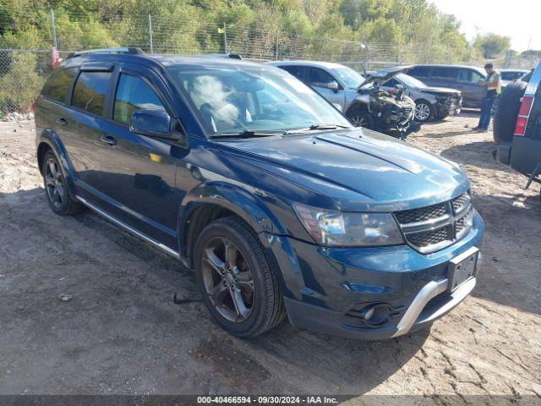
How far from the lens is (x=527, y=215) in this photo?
18.8ft

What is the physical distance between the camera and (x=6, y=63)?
40.1 ft

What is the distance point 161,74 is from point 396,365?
269cm

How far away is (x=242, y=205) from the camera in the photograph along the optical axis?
270cm

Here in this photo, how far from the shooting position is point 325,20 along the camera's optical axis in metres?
29.2

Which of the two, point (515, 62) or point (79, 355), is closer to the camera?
point (79, 355)

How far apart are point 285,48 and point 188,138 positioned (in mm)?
19766

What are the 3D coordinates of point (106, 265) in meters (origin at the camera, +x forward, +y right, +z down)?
(4.02, -1.50, 0.57)

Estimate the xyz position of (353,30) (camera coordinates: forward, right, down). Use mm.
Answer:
(38656, 7297, -15149)

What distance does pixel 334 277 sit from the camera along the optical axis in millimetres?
2412

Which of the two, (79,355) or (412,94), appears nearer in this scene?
(79,355)

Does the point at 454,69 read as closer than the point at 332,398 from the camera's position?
No

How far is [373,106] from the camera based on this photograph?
983 cm

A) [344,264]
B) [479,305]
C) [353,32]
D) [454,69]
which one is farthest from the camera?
[353,32]

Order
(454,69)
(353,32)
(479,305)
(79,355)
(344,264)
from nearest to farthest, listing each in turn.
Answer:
(344,264)
(79,355)
(479,305)
(454,69)
(353,32)

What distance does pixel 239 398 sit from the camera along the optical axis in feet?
8.23

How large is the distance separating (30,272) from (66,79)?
2164 millimetres

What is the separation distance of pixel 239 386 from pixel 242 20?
23.3m

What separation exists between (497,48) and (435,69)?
210 feet

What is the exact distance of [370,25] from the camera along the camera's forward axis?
1353 inches

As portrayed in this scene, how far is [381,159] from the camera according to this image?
3014 millimetres

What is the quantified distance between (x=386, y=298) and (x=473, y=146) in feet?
29.9

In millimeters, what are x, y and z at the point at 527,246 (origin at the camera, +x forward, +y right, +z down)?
(4785, 2783, 472)
